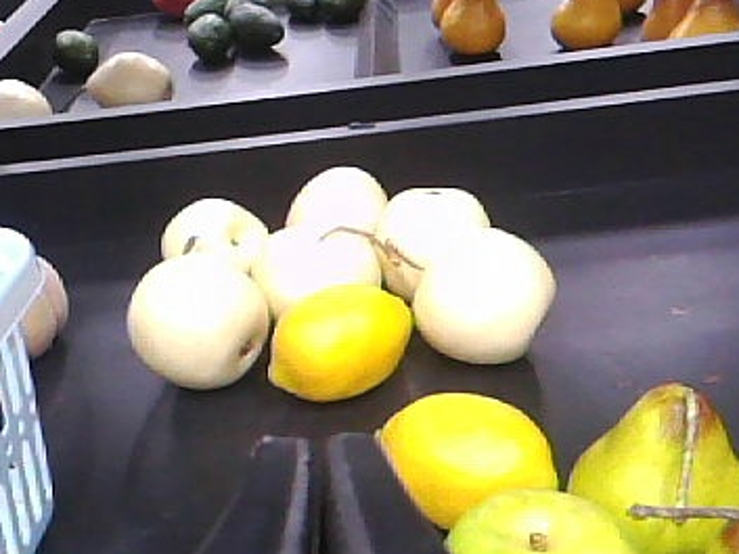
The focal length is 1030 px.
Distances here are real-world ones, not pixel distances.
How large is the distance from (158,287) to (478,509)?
0.883ft

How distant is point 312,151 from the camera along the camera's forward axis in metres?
0.822

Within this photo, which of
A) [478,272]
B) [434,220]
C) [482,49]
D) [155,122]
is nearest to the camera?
[478,272]

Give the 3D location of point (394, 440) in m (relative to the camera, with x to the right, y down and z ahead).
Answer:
(0.012, 0.078, 0.499)

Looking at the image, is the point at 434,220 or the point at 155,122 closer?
the point at 434,220

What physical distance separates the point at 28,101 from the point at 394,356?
583 mm

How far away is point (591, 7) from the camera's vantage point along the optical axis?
3.755 ft

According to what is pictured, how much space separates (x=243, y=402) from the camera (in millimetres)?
621

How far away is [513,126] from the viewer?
2.690ft

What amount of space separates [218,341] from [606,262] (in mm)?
288

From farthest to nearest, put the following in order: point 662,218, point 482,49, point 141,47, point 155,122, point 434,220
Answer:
point 141,47
point 482,49
point 155,122
point 662,218
point 434,220

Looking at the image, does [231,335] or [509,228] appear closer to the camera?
[231,335]

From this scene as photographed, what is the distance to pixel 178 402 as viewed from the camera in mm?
627

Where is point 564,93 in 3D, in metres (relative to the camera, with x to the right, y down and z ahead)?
(0.170, -0.162, 0.922)

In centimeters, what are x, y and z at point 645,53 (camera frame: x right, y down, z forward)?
(23.8, -19.4, 91.2)

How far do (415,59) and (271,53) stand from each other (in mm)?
202

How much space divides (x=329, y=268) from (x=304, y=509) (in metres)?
0.546

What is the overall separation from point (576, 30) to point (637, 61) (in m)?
0.255

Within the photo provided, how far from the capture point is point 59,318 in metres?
0.699

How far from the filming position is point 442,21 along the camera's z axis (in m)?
1.196

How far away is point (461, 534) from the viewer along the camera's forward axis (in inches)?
16.19

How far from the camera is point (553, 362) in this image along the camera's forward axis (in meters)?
0.627
